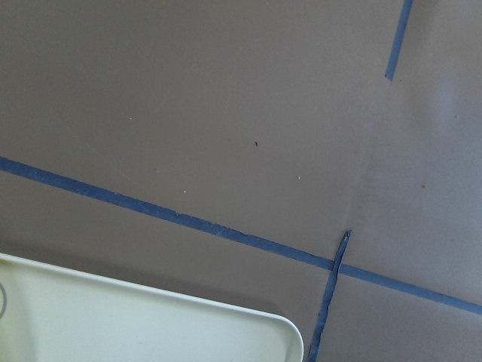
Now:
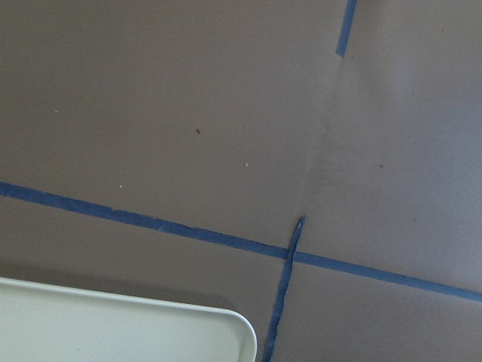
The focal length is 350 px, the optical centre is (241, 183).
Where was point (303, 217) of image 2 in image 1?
[349, 231]
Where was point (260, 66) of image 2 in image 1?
[316, 86]
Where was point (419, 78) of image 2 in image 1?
[461, 104]
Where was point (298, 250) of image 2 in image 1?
[343, 262]
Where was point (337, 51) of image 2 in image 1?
[386, 75]
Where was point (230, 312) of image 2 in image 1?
[280, 317]
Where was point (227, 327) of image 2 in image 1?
[275, 332]
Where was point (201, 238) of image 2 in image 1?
[255, 245]
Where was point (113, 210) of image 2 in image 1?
[177, 213]
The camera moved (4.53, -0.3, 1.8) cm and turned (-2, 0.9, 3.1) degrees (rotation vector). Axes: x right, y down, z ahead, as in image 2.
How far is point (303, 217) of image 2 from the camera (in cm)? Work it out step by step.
Same point in image 1: (349, 231)
Lens distortion: small
Without the rotation = (349, 231) rotated by (2, -0.9, -3.1) degrees = (345, 213)
Parallax in x = 345 - 303 = 42 px
Pixels from centre = 345 - 241 = 104 px
Depth = (focal length * move right - pixels from centre * move ahead) / parallax = (350 * 4.53 - 104 * 1.8) / 42 = (1585.5 - 187.2) / 42 = 1398.3 / 42 = 33.3 cm
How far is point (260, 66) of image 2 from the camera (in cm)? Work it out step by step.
Same point in image 1: (316, 86)
Lens distortion: small
Without the rotation = (316, 86) rotated by (2, -0.9, -3.1) degrees = (305, 69)
Parallax in x = 305 - 260 = 45 px
Pixels from centre = 305 - 241 = 64 px
Depth = (focal length * move right - pixels from centre * move ahead) / parallax = (350 * 4.53 - 64 * 1.8) / 45 = (1585.5 - 115.2) / 45 = 1470.3 / 45 = 32.7 cm
